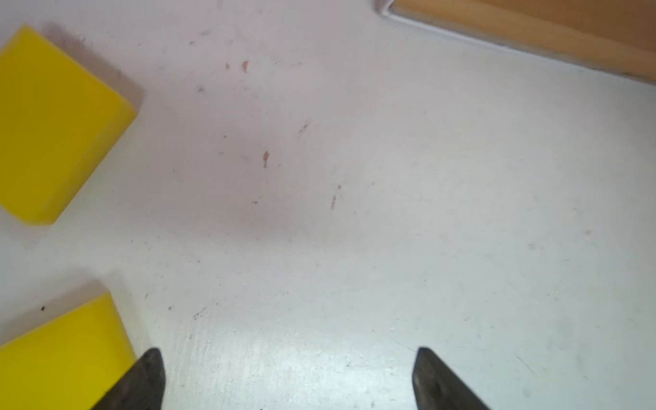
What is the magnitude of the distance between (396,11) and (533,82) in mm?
131

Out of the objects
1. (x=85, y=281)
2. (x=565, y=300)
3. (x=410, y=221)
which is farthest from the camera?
(x=565, y=300)

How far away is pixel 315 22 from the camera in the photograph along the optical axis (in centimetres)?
23.7

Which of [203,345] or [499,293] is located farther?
[499,293]

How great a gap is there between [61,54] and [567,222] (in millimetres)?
380

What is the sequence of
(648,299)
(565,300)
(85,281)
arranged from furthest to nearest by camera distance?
(648,299) > (565,300) > (85,281)

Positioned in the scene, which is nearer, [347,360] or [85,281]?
[85,281]

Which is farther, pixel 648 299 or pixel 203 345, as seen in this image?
pixel 648 299

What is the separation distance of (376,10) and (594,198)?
0.231 m

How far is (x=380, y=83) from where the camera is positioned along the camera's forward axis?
0.249 meters

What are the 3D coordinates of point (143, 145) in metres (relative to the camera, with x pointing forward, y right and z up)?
(0.200, -0.123, 0.037)

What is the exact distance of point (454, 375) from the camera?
0.087 meters

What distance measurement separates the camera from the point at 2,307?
17.5cm

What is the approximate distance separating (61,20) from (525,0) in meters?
0.346

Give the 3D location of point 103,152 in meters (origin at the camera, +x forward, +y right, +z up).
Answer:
(0.188, -0.143, 0.031)

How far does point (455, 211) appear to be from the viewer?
0.262 metres

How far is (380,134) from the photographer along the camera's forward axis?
24.7 cm

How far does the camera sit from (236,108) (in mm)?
218

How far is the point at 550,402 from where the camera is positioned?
0.909 feet

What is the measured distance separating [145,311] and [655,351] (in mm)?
399

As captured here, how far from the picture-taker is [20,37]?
16.0cm

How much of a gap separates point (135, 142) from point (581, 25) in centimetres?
36.0

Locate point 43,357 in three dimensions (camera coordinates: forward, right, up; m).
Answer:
(0.159, -0.152, -0.076)
